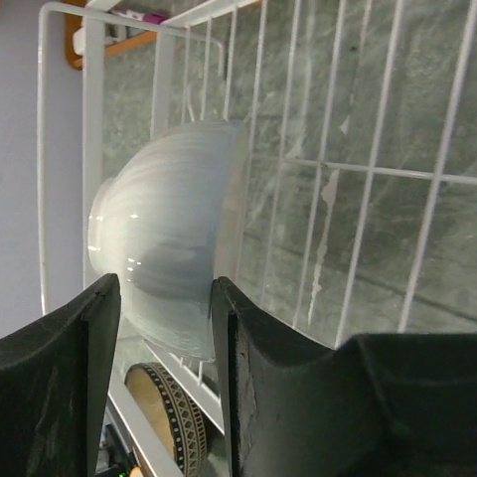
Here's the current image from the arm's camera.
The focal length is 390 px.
Straight-line range from the fingertips to the white bowl at (167, 219): 2.3 cm.
